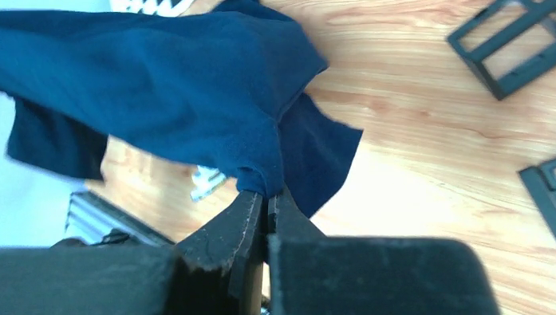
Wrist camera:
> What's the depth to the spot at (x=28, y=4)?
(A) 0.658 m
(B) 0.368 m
A
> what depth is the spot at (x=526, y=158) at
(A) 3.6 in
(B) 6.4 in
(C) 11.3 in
C
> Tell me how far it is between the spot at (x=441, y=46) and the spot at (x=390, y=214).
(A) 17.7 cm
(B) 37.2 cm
A
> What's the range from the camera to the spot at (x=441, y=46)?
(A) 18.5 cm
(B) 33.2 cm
B
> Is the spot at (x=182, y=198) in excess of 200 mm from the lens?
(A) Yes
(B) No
A
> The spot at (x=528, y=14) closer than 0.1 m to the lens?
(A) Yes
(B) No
B
